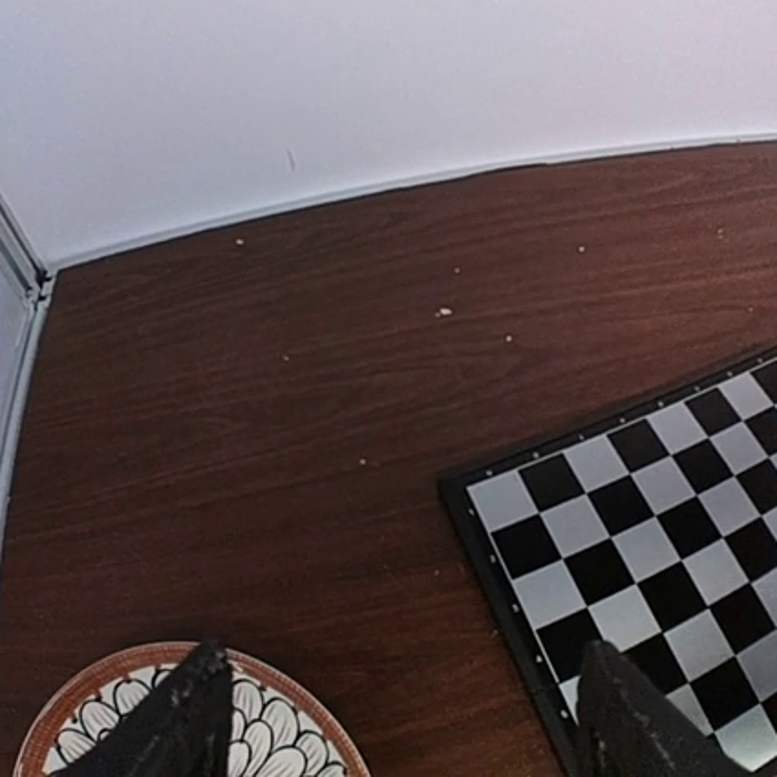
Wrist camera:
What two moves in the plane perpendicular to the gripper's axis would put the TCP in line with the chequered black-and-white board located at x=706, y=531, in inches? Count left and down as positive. (-7.0, 5.5)
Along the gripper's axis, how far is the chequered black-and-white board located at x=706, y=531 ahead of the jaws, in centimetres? 19.2
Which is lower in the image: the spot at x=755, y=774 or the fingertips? the spot at x=755, y=774
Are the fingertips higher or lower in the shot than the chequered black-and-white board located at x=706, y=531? lower
